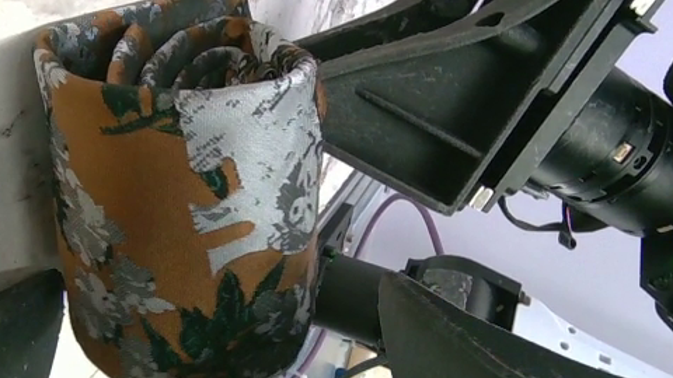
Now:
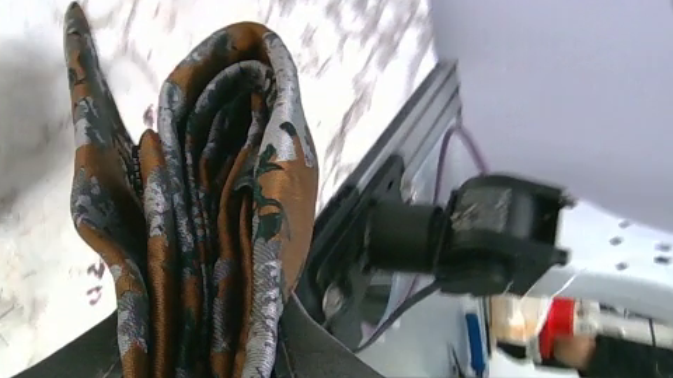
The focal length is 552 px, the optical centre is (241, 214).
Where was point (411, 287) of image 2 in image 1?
[317, 340]
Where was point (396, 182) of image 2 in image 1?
[342, 234]
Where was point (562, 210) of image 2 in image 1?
[518, 305]
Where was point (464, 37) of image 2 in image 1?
hidden
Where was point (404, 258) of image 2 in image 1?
[351, 318]
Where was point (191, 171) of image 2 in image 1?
moved
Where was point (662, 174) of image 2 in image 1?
[541, 283]
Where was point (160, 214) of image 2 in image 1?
moved
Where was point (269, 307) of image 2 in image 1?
moved
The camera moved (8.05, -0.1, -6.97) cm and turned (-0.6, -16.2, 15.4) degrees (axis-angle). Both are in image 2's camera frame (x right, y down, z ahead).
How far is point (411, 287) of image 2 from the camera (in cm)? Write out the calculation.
Same point in image 1: (317, 340)
Lens distortion: small
Without the rotation = (317, 340) rotated by (0.6, 16.2, -15.4) degrees = (519, 296)
Parallax in x = 519 - 411 = 108 px
Pixels from centre = 519 - 241 = 278 px
Depth = (focal length · move right - pixels from centre · move ahead) / parallax = (552 · 8.05 - 278 · (-6.97)) / 108 = (4443.6 - (-1937.66)) / 108 = 6381.26 / 108 = 59.1 cm
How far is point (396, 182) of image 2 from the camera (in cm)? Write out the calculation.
Same point in image 1: (342, 234)
Lens distortion: small
Without the rotation = (342, 234) rotated by (0.6, 16.2, -15.4) degrees = (516, 177)
Parallax in x = 516 - 396 = 120 px
Pixels from centre = 516 - 241 = 275 px
Depth = (focal length · move right - pixels from centre · move ahead) / parallax = (552 · 8.05 - 275 · (-6.97)) / 120 = (4443.6 - (-1916.75)) / 120 = 6360.35 / 120 = 53.0 cm
